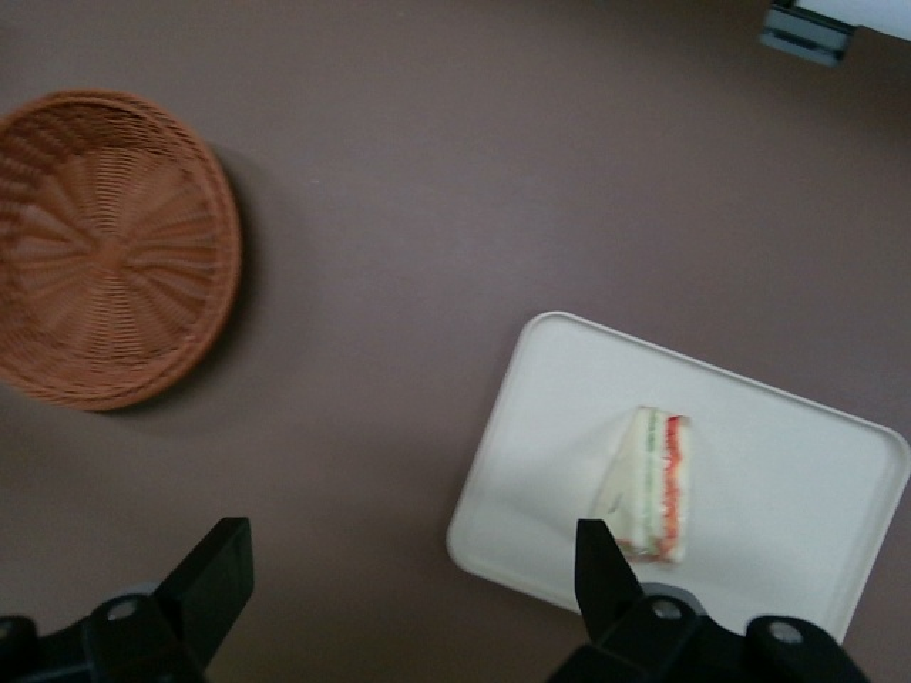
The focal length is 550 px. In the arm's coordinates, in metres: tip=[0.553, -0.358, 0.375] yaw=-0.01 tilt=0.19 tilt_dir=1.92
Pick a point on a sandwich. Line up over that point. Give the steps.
Sandwich: pixel (654, 485)
Going straight down, the gripper lands at: (470, 405)
Gap right in the picture ~ 0.156 m
Gap up in the picture ~ -0.061 m
Picture right, in the arm's axes = (cos(yaw), sin(yaw)) = (cos(-0.01), sin(-0.01)) = (1.000, -0.010)
Picture up, in the arm's axes = (-sin(yaw), cos(yaw)) = (0.010, 1.000)
Move = gap right * picture right + gap up * picture up = 0.156 * (1.000, -0.010) + (-0.061) * (0.010, 1.000) = (0.155, -0.063) m
Target = tip + move = (0.553, -0.358) + (0.155, -0.063) = (0.708, -0.421) m
Length of the move = sqrt(0.155**2 + (-0.063)**2) = 0.167 m
Lined up before moving (within 0.02 m)? 0.167 >= 0.02, so no
